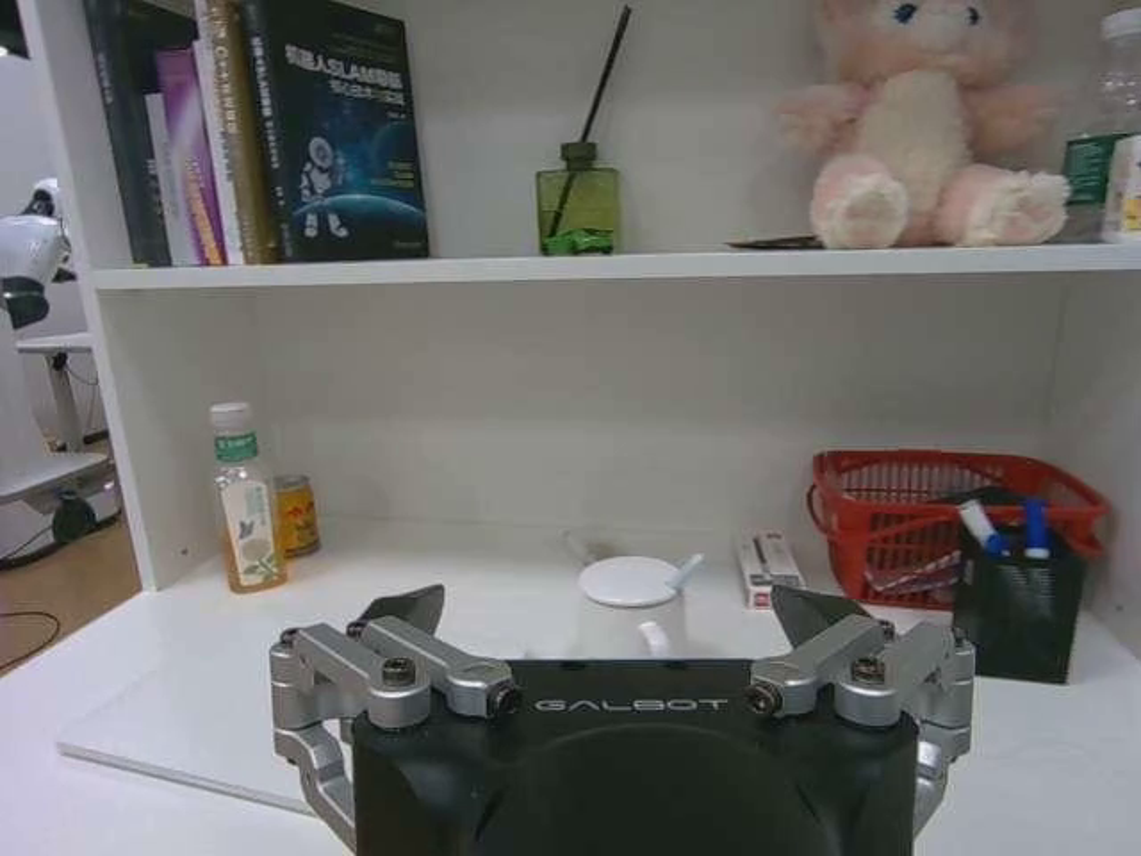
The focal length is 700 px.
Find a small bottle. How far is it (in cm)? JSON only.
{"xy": [252, 539], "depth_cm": 74.1}
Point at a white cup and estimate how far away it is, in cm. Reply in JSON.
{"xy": [632, 614], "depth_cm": 52.3}
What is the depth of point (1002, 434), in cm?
77.9
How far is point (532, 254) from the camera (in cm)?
77.5
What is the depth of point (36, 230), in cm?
276.4
